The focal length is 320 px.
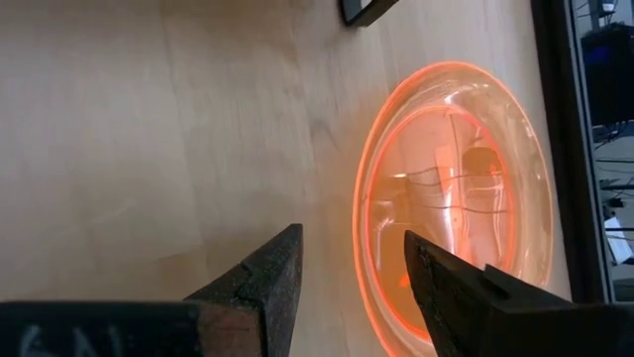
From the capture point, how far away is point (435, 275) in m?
0.08

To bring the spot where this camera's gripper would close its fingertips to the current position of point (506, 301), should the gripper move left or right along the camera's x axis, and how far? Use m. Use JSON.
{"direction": "right", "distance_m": 0.024}

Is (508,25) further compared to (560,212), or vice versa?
(560,212)

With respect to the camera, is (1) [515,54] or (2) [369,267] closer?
(2) [369,267]

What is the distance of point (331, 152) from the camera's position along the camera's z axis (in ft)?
0.42

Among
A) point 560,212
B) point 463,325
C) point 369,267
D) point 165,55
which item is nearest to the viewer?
point 463,325

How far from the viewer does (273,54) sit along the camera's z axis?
0.12 metres

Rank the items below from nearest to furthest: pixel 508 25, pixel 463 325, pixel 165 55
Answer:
pixel 463 325 < pixel 165 55 < pixel 508 25

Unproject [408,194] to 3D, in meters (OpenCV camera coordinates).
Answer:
(0.041, 0.007, 0.150)

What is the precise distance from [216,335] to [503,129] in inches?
7.83

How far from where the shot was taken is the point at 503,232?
190 millimetres

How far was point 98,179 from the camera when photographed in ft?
0.29

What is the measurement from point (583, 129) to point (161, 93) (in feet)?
0.87

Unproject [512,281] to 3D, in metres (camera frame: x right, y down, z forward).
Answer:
(0.040, 0.021, 0.066)

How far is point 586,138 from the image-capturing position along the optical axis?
0.23m

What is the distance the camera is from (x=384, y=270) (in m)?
0.14

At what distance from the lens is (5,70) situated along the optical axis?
7.7 centimetres

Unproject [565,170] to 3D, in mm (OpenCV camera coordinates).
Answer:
(178, -7, 231)

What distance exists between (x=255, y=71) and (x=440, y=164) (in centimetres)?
10.2

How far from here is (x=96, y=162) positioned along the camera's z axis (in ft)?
0.29

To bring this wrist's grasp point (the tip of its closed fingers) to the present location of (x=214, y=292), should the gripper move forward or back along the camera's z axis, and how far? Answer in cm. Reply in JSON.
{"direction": "back", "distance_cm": 4.7}

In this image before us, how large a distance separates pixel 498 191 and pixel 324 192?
0.396ft

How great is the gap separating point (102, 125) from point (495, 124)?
0.626 feet

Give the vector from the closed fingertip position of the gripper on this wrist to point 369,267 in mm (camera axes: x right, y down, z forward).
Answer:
(11, 19, 27)

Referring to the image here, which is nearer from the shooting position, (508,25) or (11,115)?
(11,115)

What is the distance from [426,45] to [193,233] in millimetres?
141

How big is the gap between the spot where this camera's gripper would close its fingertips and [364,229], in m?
0.03
